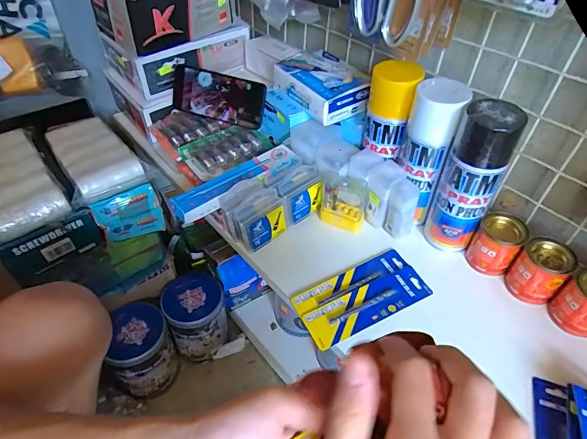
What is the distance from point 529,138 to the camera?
1.541 feet

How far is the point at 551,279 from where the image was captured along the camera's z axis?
0.445 m

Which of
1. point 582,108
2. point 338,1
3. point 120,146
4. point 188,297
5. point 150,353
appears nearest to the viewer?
point 582,108

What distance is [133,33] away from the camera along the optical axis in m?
0.564

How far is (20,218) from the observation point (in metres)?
0.487

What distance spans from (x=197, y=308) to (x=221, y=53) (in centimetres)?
46.9

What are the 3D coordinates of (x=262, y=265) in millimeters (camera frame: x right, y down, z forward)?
(-45, 66, 548)

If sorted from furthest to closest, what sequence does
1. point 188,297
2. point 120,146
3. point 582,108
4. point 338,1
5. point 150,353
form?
point 188,297, point 150,353, point 120,146, point 338,1, point 582,108

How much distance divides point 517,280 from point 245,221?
35.4cm

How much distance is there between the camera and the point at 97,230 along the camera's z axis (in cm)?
57.3

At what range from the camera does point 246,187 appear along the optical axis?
21.78 inches

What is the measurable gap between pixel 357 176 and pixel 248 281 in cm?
33.3

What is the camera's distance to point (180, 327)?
0.691 metres

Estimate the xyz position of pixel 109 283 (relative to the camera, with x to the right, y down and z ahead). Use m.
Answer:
(-0.311, 0.107, 0.644)

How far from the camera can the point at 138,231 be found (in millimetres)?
611

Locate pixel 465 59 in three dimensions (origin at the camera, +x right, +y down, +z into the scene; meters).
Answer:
(0.235, -0.218, 0.519)

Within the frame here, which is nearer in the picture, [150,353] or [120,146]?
[120,146]

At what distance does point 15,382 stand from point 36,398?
0.020 metres

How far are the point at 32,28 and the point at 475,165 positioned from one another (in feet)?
2.418

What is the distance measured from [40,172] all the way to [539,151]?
26.39 inches

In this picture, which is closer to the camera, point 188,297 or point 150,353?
point 150,353

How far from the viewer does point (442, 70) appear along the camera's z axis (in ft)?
1.740

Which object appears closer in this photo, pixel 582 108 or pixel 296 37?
pixel 582 108
